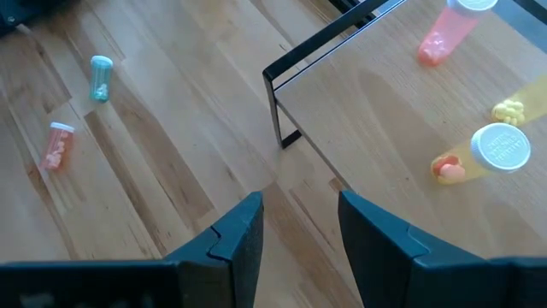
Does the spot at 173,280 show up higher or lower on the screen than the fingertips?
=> The spot at 173,280 is lower in the picture.
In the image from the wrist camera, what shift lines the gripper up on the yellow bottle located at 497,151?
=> Translate 10.6 centimetres right and 0.6 centimetres up.
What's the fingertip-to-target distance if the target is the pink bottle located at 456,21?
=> About 17.2 centimetres from the pink bottle located at 456,21.
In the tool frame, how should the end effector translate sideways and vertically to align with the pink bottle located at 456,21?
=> The alignment correction needed for the pink bottle located at 456,21 in the tool frame is 10.9 centimetres right and 7.5 centimetres up.
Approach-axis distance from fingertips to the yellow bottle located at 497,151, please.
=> 4.3 centimetres forward.
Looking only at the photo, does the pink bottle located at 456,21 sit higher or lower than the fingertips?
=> In the photo, the pink bottle located at 456,21 appears higher than the fingertips.
